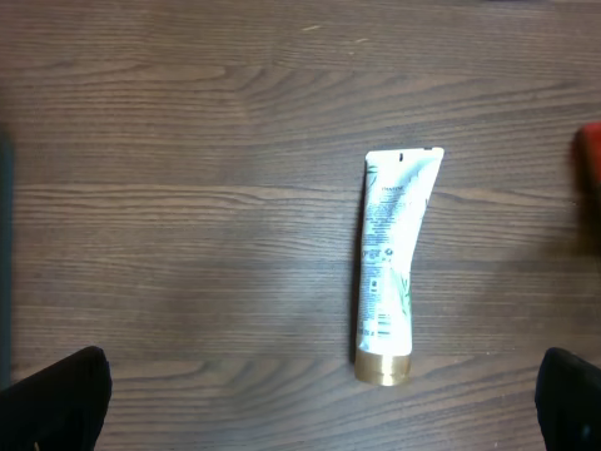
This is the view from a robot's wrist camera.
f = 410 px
Prompt: Lateral offset direction of the tube near (402, 169) relative to the TCP: left or right?
Response: Right.

Prompt: Work out how far the tube near (402, 169) is from the camera's viewpoint.
Response: 0.373 m.

